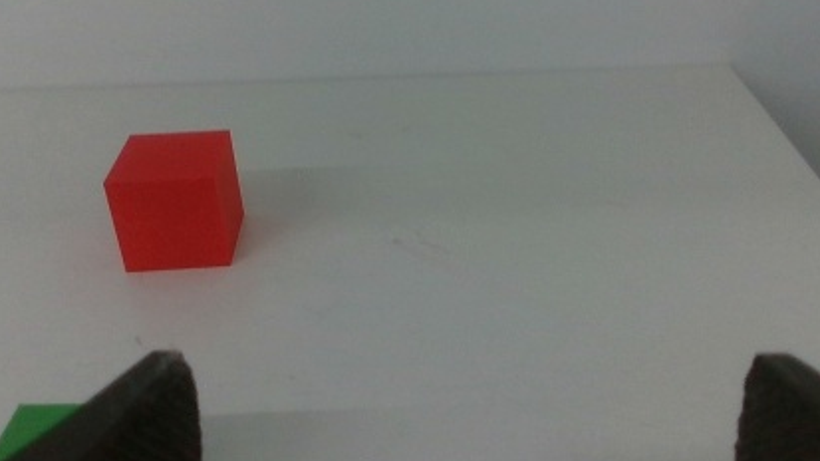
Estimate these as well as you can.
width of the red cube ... 0.06 m
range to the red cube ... 0.43 m
